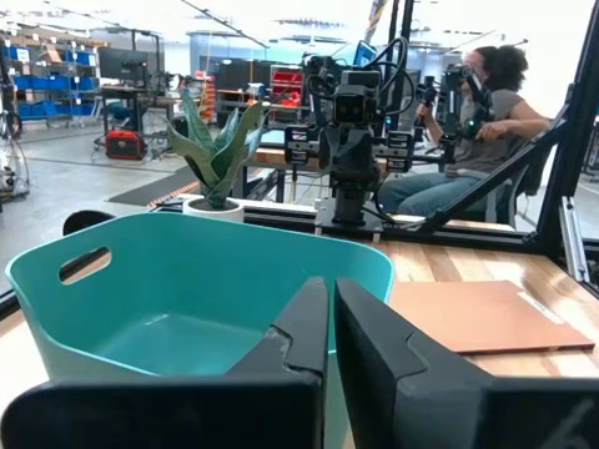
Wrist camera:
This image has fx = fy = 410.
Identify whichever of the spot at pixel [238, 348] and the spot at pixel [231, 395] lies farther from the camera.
Looks like the spot at pixel [238, 348].
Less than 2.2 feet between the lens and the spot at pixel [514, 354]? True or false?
true
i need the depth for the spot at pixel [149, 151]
17 feet.
